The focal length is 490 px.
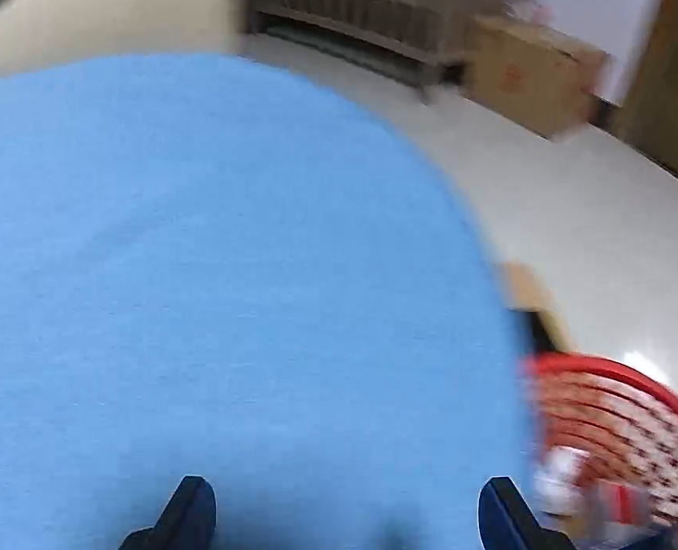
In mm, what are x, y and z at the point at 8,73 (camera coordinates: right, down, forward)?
(-501, -339, 574)

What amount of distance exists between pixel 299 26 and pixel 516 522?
2.672 metres

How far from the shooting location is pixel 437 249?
0.932 ft

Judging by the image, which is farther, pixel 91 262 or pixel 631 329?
pixel 631 329

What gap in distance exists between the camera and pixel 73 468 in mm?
176

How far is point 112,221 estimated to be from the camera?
293 mm

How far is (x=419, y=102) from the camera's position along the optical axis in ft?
6.136

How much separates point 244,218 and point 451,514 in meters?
0.208

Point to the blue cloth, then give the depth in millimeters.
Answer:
(125, 309), 240 millimeters

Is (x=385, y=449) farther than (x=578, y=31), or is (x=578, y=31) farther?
(x=578, y=31)

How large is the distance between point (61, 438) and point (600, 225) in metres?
1.558

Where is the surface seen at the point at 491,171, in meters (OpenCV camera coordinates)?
(0.501, -0.357, 1.533)

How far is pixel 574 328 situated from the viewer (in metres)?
1.067

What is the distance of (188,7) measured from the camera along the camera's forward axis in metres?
0.726

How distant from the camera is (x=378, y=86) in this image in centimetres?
196.1

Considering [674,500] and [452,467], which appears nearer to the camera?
[452,467]

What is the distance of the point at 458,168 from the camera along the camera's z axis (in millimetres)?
1523

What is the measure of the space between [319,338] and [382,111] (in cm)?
169.8
